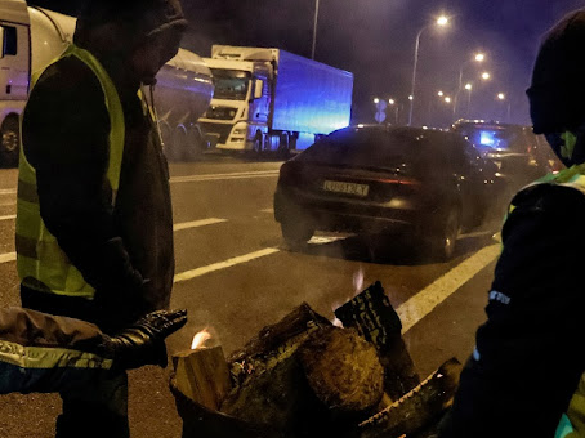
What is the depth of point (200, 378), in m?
3.086
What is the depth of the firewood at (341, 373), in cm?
302.9
